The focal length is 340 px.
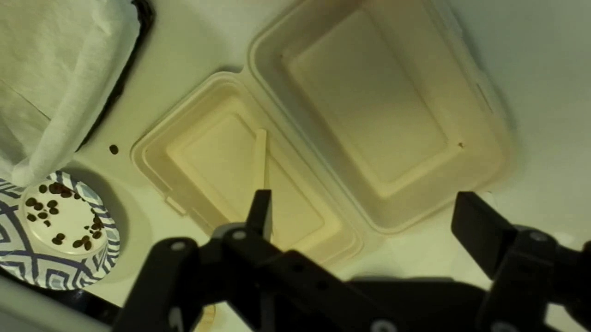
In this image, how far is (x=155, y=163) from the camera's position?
1.144ft

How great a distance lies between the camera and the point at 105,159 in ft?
1.20

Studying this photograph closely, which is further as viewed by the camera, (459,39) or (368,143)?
(368,143)

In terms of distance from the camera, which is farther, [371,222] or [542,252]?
[371,222]

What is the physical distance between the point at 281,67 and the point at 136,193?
21.5cm

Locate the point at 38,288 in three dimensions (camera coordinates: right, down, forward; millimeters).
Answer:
(-345, 162, 452)

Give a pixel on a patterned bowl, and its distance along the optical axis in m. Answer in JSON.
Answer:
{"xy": [55, 267], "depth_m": 0.392}

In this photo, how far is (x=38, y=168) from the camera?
27.8 cm

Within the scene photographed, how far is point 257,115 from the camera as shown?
337mm

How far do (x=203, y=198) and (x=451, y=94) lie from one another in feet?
0.90

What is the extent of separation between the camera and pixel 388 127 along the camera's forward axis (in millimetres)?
346

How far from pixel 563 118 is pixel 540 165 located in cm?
5.2

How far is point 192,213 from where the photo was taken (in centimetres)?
35.9

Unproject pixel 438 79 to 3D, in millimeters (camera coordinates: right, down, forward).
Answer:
(132, -82, 316)

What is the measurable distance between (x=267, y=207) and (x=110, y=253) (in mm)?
306

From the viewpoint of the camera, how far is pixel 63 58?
1.022ft

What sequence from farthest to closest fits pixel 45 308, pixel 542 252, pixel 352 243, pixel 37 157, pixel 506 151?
pixel 45 308 → pixel 352 243 → pixel 506 151 → pixel 37 157 → pixel 542 252

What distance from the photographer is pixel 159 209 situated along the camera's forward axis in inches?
15.18
